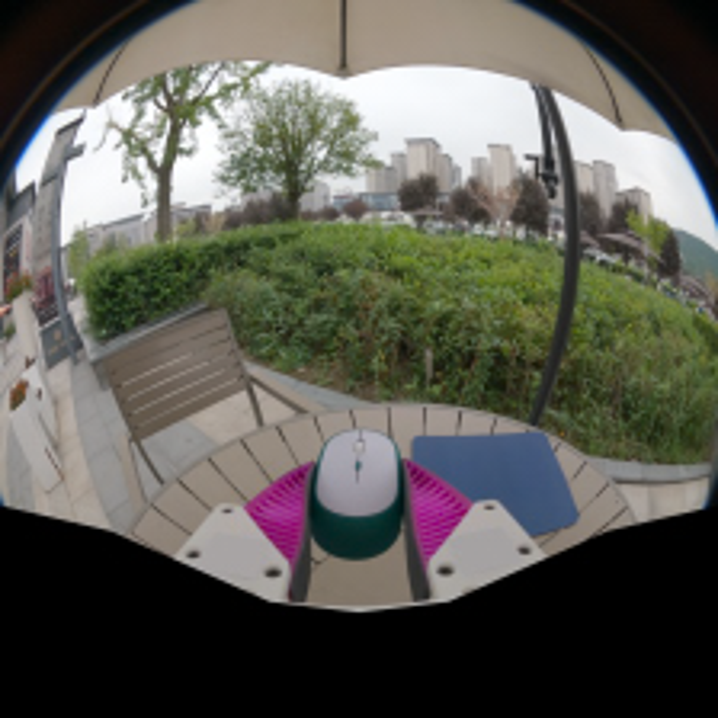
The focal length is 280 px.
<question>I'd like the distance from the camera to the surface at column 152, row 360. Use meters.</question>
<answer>0.675</answer>
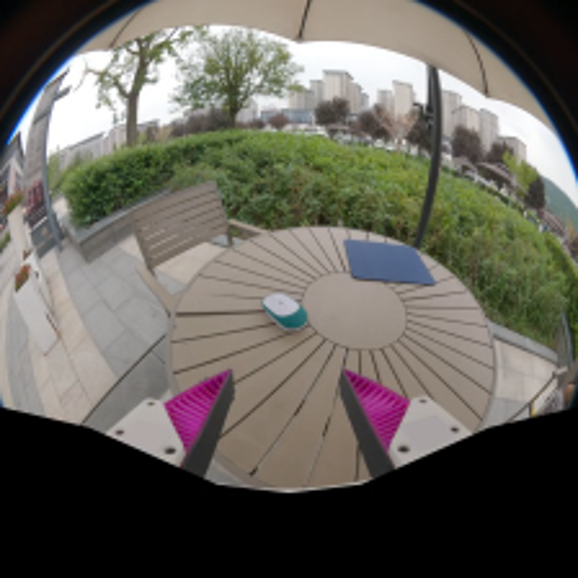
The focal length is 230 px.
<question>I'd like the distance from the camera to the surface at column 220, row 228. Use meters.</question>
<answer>1.062</answer>
